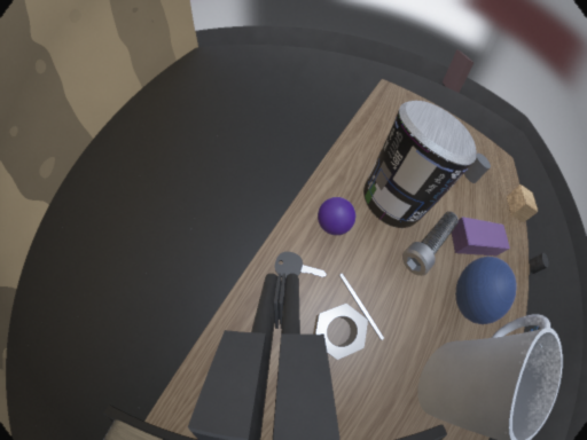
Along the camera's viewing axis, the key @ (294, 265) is 7.5 in out.
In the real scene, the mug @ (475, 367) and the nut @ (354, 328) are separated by 4.0 in, point to point.
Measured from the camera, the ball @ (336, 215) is 7.1 in away.
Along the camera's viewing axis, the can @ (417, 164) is 5.5 in out.
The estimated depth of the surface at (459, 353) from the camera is 4.7 in.
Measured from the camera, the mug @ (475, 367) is 3.6 in away.
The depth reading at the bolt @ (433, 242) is 7.2 in.
